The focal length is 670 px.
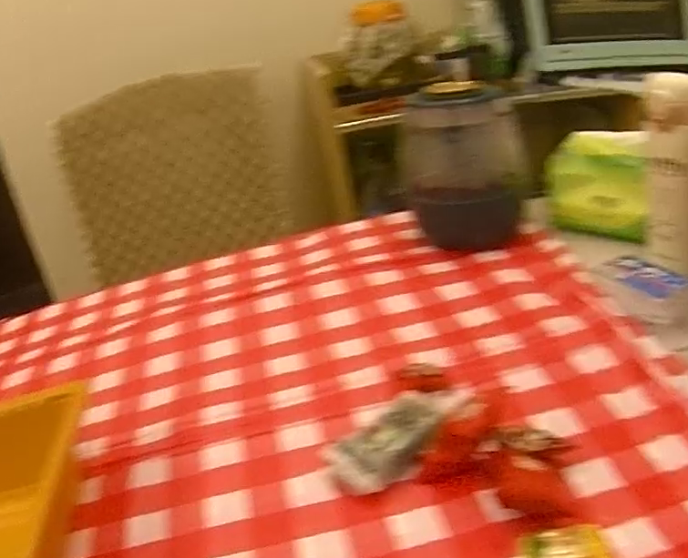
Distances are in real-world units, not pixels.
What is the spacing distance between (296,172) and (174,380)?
1.08 meters

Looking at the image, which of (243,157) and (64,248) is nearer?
(243,157)

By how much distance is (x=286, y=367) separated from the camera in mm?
561

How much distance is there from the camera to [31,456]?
46.9cm

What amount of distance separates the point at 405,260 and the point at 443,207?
0.226ft

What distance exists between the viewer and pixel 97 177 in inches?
52.27

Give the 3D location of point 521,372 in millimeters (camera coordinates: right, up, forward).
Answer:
(132, -66, 490)

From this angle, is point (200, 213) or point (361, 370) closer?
point (361, 370)

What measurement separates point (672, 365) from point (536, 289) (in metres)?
0.17

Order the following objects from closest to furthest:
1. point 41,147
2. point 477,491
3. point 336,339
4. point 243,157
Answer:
point 477,491 → point 336,339 → point 243,157 → point 41,147

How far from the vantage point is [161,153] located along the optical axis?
1.34 metres

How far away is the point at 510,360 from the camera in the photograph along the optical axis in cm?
50.8

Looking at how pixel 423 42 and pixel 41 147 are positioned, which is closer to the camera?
pixel 423 42

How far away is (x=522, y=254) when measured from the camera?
68.3 centimetres

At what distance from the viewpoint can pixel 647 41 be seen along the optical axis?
128.3 centimetres

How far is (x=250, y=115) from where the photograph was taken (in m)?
1.35

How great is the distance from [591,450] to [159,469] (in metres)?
0.30

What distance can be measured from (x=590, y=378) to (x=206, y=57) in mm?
1276

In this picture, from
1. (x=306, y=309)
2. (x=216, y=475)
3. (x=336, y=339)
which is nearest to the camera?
(x=216, y=475)

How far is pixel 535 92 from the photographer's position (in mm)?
1261

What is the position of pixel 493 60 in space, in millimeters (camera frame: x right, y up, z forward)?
(307, 470, 1362)

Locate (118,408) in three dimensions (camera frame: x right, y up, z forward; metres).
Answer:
(-0.194, -0.106, 0.558)

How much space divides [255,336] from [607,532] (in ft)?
1.22
